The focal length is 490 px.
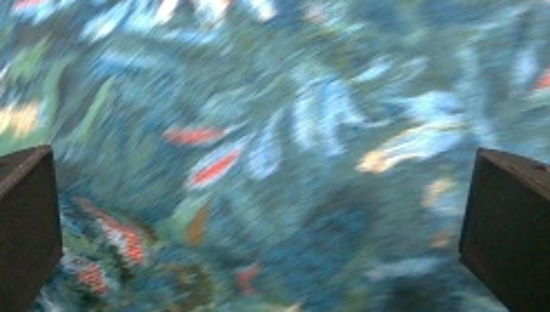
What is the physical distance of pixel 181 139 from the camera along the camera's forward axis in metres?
0.126

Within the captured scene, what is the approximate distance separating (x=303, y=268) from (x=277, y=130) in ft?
0.122

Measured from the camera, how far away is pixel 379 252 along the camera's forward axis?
0.391 ft

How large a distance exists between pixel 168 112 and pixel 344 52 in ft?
0.184

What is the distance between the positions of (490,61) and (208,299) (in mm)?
105

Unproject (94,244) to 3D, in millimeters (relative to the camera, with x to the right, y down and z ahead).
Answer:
(-44, 22, 115)

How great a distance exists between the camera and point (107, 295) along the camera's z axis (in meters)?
0.110

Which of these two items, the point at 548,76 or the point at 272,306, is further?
the point at 548,76

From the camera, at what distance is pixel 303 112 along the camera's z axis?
0.444 ft

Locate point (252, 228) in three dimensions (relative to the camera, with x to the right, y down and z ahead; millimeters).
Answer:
(-6, 17, 118)

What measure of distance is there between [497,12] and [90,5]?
0.125m

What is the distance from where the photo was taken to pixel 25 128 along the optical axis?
12.5cm

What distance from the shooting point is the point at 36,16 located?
0.139 meters

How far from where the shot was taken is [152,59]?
5.30 inches

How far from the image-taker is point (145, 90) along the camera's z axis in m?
0.131

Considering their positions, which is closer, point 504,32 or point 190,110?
point 190,110

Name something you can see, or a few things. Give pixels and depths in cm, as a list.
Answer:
- cloth (248,117): 13.2 cm
